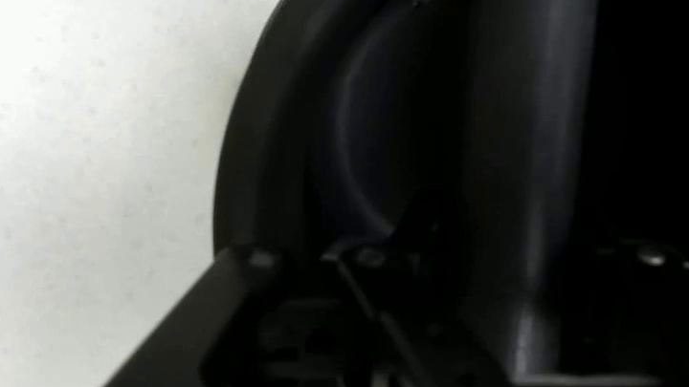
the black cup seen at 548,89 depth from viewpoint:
13 cm
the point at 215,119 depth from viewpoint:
36 cm
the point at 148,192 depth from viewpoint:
37 cm
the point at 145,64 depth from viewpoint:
35 cm
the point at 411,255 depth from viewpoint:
13 cm
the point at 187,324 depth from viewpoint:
11 cm
